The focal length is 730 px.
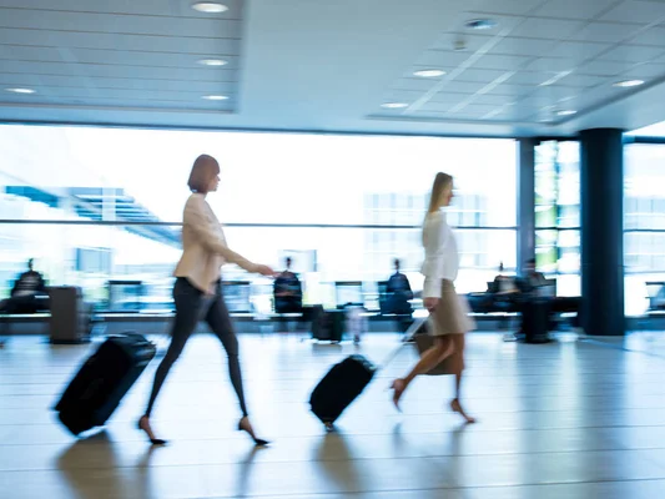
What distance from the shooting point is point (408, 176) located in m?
15.3

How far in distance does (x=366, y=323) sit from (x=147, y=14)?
787 centimetres

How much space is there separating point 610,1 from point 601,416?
4.02 meters

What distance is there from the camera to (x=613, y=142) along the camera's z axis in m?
13.5

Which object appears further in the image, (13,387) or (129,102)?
(129,102)

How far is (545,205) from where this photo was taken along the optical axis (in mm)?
14910

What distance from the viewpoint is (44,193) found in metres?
14.2

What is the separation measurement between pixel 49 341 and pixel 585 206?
9790 mm

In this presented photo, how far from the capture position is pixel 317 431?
505 cm

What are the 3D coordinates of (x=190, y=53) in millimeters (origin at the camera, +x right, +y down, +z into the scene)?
(-1776, -2454, 9134)

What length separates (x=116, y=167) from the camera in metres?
14.5

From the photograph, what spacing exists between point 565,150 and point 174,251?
8.16m

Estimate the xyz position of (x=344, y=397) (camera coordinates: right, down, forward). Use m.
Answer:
(0.09, 1.05, 5.18)

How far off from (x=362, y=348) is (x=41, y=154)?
24.6 ft

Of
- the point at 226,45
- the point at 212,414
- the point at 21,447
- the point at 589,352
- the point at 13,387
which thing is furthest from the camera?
the point at 589,352

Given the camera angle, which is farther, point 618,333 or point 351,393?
point 618,333

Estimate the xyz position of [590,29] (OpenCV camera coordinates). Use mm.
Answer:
(2816, -2401, 7970)

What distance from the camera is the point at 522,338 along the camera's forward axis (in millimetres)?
12521

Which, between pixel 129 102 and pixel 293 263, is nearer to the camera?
pixel 129 102

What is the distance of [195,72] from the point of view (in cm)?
1010

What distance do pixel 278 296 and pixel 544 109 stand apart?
556cm

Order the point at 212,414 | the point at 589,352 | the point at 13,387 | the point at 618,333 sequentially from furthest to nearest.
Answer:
the point at 618,333, the point at 589,352, the point at 13,387, the point at 212,414

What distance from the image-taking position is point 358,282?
1457cm
